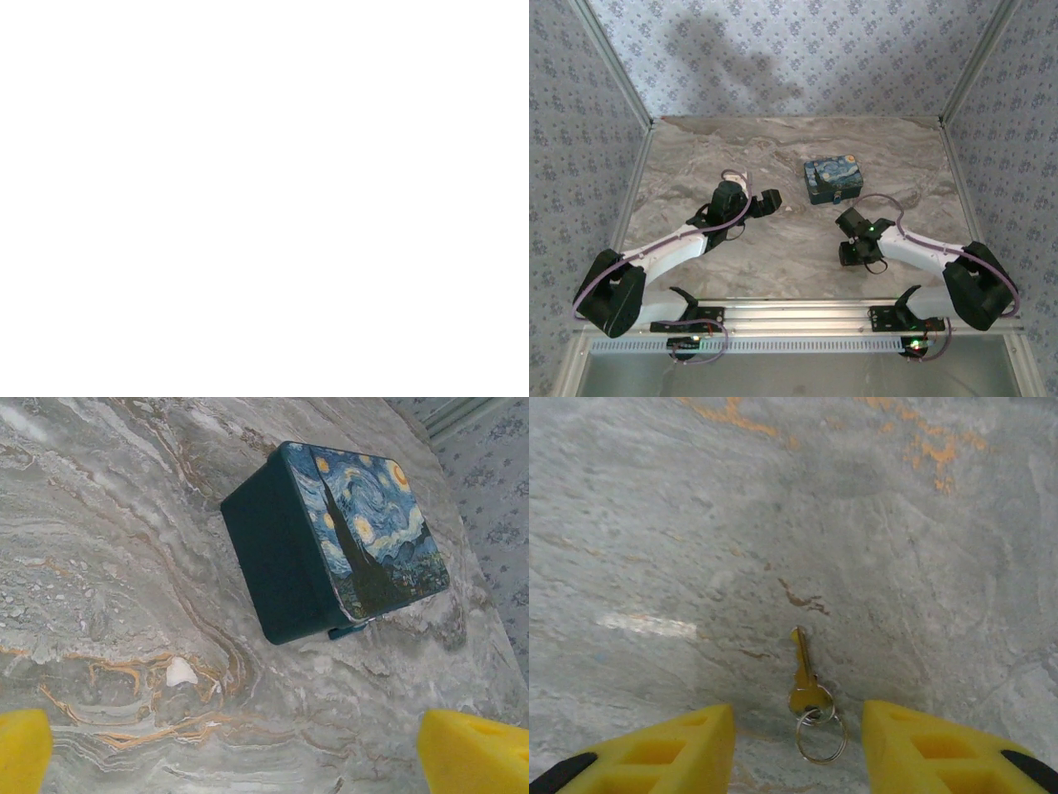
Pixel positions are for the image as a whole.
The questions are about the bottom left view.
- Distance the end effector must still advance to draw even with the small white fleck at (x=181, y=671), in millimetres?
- 118 millimetres.
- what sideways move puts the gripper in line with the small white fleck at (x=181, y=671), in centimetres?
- Left: 3.1 centimetres.
